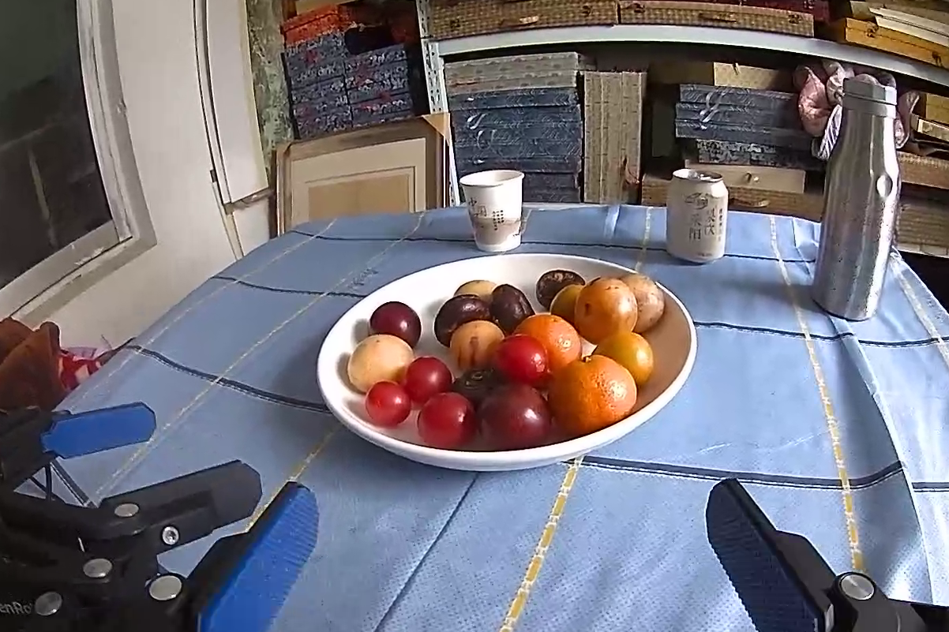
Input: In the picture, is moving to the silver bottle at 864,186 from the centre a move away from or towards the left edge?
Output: away from
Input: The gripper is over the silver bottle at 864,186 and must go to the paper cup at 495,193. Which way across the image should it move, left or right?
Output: left
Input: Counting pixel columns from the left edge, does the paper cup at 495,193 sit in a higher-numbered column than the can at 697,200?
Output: no
